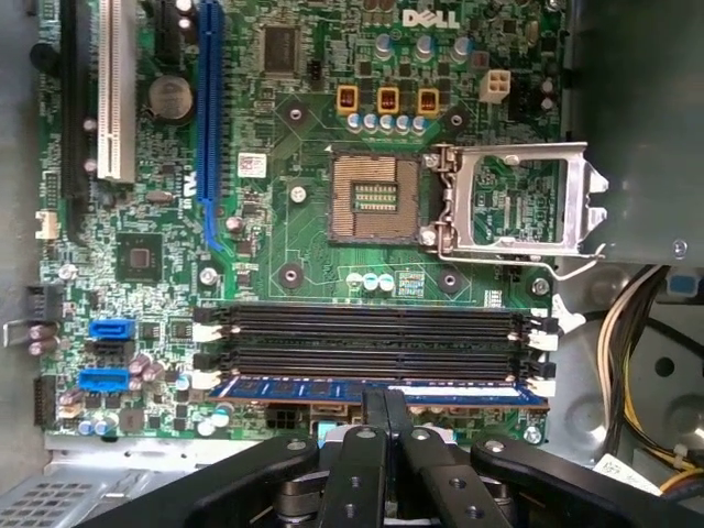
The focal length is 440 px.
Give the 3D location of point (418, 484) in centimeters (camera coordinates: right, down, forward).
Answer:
(1.4, 4.7, 9.5)

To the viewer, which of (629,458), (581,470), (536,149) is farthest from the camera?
(629,458)

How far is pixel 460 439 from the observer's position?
0.693ft

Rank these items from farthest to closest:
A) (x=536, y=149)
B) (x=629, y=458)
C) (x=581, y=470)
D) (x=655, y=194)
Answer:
(x=629, y=458) → (x=536, y=149) → (x=655, y=194) → (x=581, y=470)

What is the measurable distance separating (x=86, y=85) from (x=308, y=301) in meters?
0.14

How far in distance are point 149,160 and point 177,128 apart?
0.066 ft

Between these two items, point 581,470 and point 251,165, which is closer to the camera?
point 581,470

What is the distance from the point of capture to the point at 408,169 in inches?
7.92

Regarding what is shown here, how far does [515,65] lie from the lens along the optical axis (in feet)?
0.66

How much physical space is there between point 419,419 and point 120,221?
17.1cm

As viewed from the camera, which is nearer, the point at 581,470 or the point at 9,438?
the point at 581,470

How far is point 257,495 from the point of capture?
0.10 m

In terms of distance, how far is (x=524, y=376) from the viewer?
19.7 cm

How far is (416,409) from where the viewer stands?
0.20 meters

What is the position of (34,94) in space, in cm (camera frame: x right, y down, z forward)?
(-14.9, -8.2, 20.1)

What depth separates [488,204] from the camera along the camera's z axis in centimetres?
20.5

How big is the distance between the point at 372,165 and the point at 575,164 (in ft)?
0.29

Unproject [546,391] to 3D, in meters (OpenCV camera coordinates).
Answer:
(0.085, 0.054, 0.190)

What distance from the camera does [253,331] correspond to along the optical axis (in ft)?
0.66

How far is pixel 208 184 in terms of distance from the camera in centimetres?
19.3

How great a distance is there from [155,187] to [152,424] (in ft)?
0.37

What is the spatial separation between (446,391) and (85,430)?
173 mm
